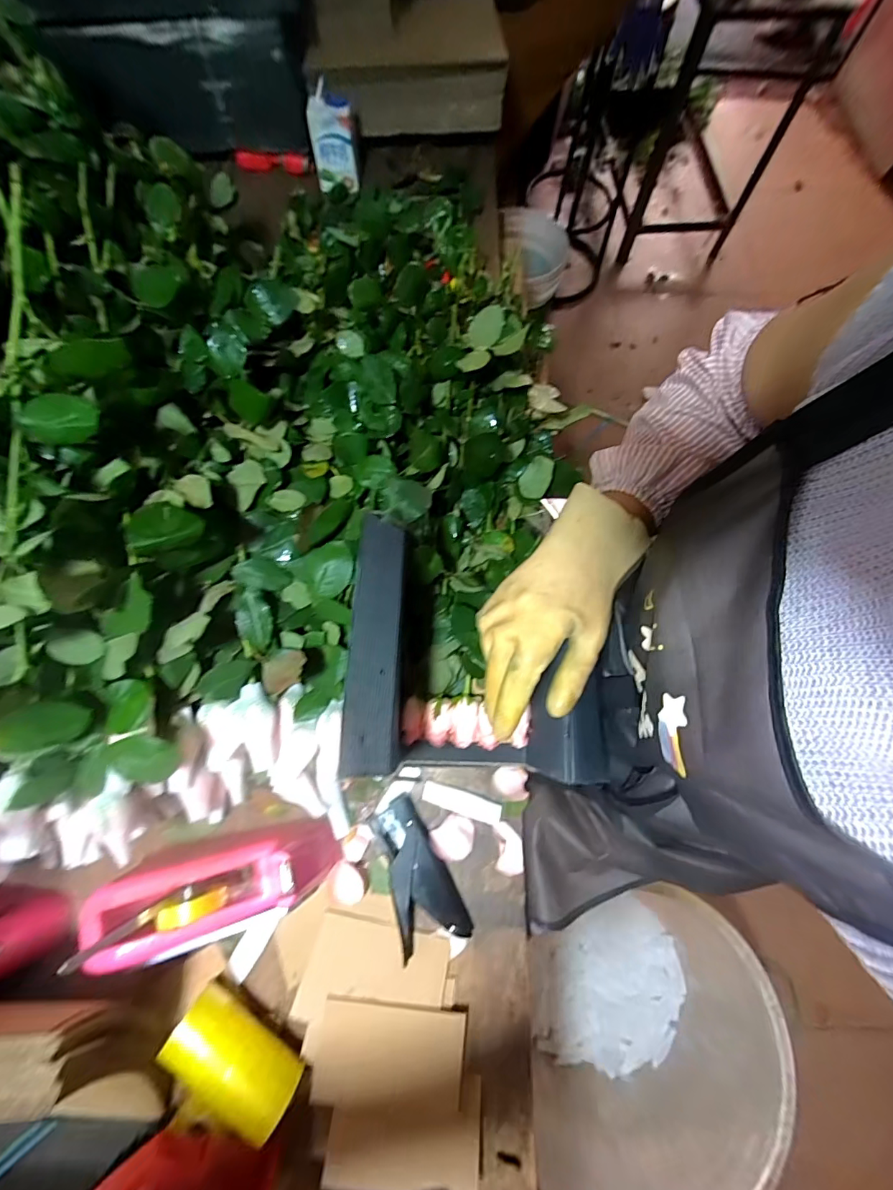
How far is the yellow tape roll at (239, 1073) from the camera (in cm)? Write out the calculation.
Edge pixels: (175, 1026), (289, 1109)
Actual size ≈ 13.0 cm
Apparent size = √((289 − 175)² + (1109 − 1026)²) = 141 px
Focal length ≈ 450 px
Depth = focal length × actual size ÷ apparent size = 450 × 13.0 ÷ 141 = 41.5 cm
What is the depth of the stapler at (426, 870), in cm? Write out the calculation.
Edge pixels: (403, 792), (406, 965)
Actual size ≈ 18.5 cm
Apparent size = √((406 − 403)² + (965 − 792)²) = 173 px
Depth = focal length × actual size ÷ apparent size = 450 × 18.5 ÷ 173 = 48.1 cm
